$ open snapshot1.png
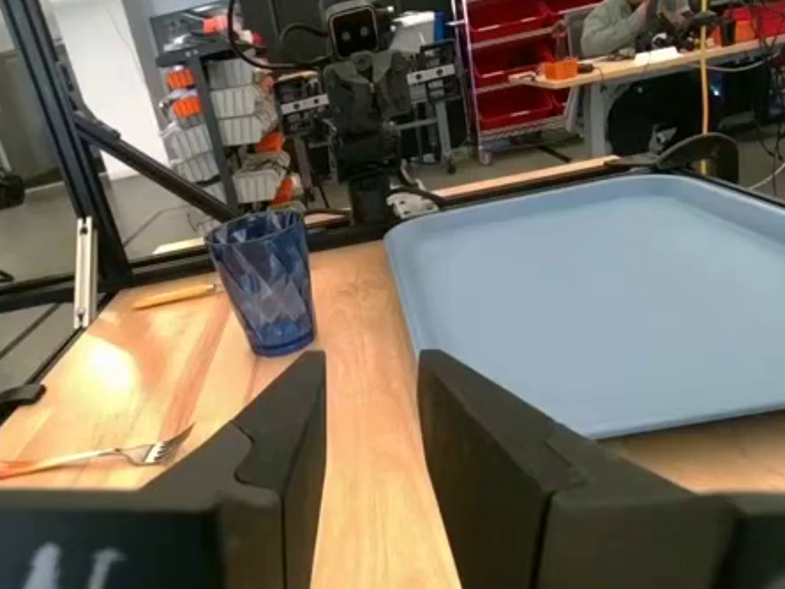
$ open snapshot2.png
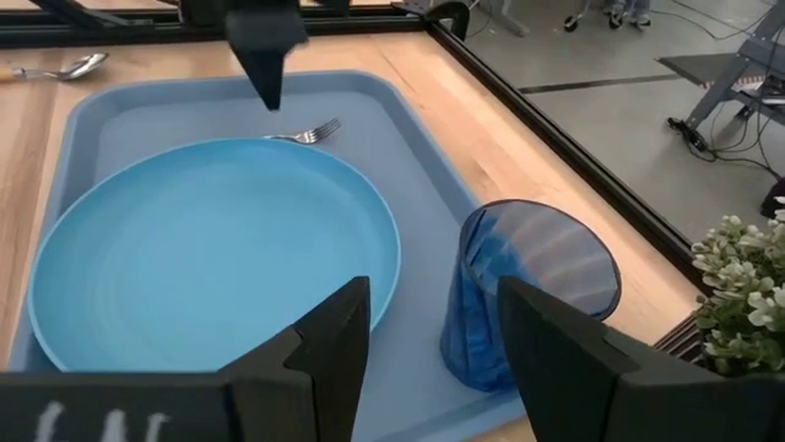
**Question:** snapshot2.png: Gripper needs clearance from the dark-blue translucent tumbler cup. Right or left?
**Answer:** left

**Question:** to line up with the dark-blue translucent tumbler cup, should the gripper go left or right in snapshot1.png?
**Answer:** left

